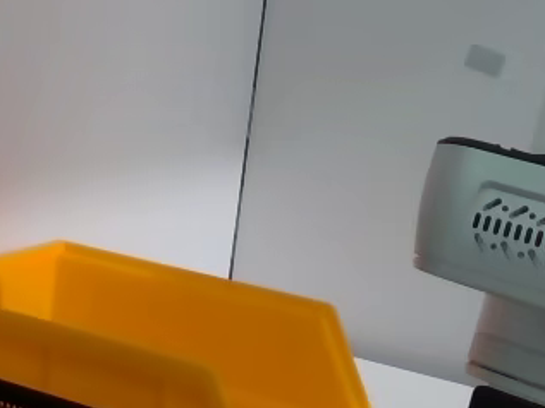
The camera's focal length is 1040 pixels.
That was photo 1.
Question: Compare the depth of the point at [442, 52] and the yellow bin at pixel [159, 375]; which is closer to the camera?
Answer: The yellow bin at pixel [159, 375].

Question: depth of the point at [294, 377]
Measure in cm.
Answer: 57.3 cm.

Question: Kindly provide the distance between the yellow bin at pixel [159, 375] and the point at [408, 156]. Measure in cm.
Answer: 45.8 cm.

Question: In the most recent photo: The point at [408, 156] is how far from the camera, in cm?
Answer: 87.3 cm.

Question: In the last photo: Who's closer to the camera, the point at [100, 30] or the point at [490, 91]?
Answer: The point at [100, 30].

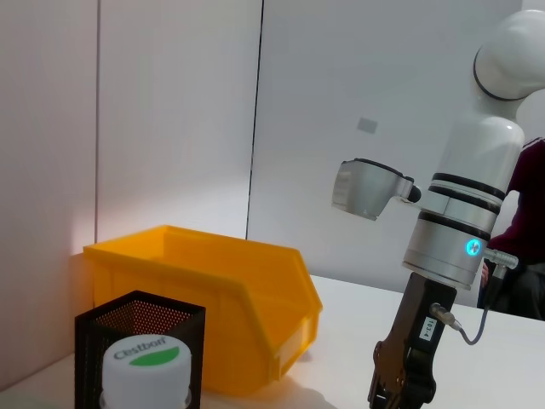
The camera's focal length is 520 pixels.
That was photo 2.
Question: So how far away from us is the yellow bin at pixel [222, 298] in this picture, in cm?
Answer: 46.9 cm.

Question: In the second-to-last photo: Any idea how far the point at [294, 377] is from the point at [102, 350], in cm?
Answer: 13.7 cm.

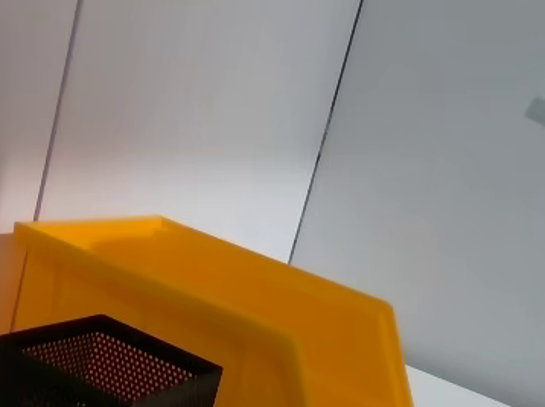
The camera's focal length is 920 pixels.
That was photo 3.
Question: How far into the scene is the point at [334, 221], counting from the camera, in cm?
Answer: 91.8 cm.

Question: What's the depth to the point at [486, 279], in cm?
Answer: 86.0 cm.

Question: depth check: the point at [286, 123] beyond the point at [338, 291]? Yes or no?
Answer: Yes.

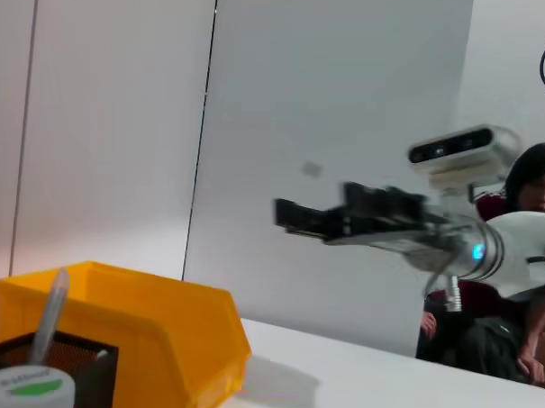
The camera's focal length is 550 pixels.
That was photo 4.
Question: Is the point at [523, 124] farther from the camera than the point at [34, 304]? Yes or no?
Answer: Yes.

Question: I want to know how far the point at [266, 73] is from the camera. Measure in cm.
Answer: 90.0 cm.

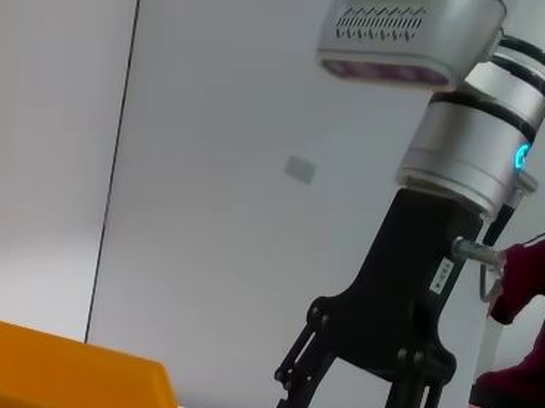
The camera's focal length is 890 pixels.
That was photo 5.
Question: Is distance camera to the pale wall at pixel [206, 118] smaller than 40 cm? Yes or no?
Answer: No.

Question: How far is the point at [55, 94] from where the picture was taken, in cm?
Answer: 79.4 cm.

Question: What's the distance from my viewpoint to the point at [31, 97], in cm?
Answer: 75.6 cm.

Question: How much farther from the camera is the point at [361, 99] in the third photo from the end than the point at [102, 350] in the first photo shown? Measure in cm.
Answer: 43.3 cm.

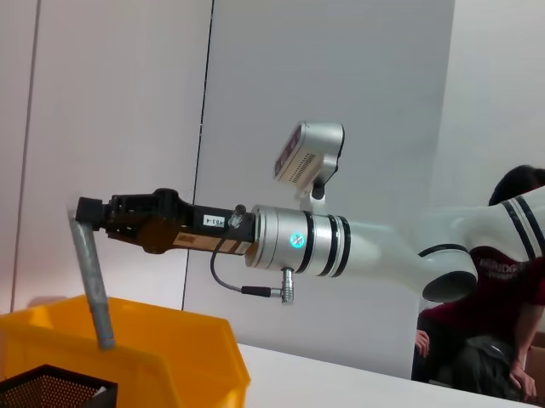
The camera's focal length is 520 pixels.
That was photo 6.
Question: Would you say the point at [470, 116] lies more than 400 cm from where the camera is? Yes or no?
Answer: No.

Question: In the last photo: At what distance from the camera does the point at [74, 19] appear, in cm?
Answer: 58.3 cm.

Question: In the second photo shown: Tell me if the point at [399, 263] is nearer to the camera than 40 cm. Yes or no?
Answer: No.

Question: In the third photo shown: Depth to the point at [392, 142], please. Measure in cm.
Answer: 89.3 cm.

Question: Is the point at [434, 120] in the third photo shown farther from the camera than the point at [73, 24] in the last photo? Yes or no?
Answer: Yes.

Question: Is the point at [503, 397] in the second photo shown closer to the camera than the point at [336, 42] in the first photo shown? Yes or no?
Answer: Yes.

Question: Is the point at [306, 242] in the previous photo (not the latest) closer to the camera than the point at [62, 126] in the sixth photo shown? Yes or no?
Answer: No.

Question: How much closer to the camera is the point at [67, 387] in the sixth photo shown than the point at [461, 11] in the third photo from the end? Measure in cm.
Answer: 41.2 cm.

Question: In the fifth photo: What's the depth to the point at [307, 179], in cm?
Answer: 89.8 cm.

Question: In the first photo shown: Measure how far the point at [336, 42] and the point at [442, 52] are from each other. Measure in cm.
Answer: 9.3 cm.

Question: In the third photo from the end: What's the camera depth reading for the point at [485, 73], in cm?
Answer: 211.3 cm.

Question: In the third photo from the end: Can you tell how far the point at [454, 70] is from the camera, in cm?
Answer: 83.1 cm.

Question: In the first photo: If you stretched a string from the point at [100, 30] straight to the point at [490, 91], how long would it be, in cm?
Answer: 33.6 cm.

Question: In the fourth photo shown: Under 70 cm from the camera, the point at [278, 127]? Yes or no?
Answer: No.

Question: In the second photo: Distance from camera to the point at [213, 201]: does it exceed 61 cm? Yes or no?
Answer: Yes.

